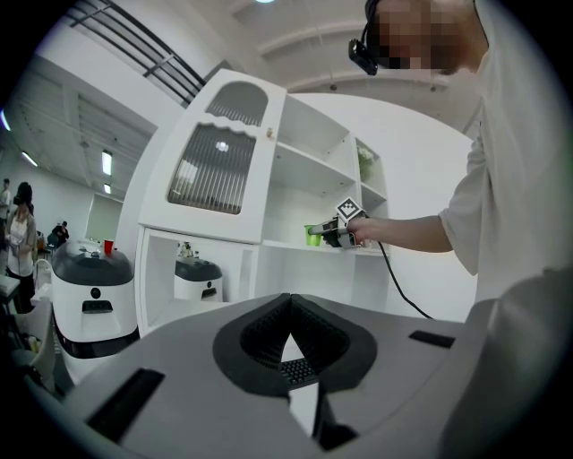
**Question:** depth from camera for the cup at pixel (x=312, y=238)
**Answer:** Depth: 0.479 m.

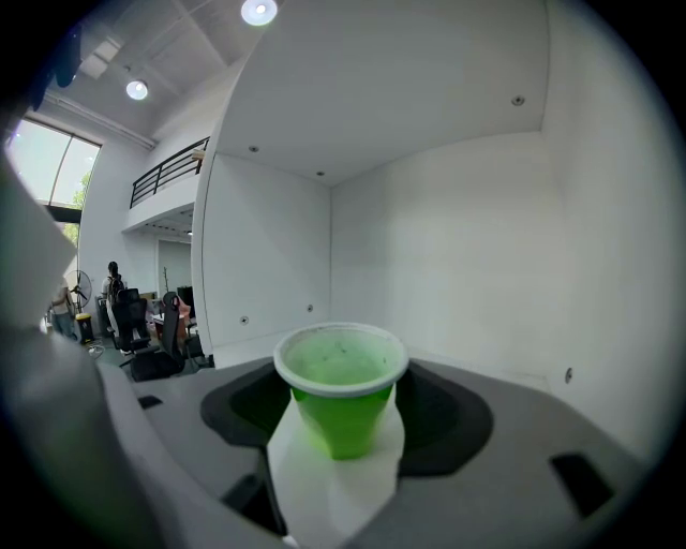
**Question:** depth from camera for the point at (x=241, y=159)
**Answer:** Depth: 0.208 m.

